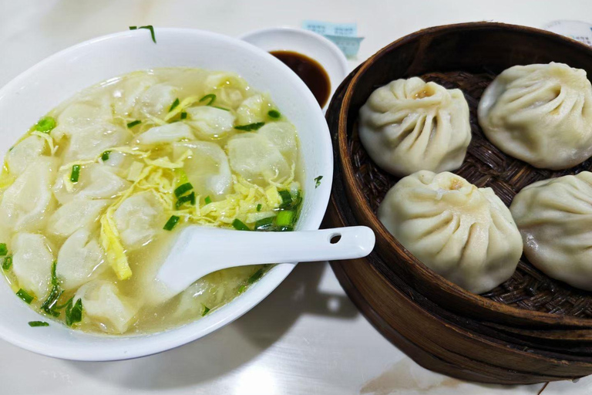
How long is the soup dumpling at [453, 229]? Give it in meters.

0.080

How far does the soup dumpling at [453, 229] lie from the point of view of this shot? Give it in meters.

0.258

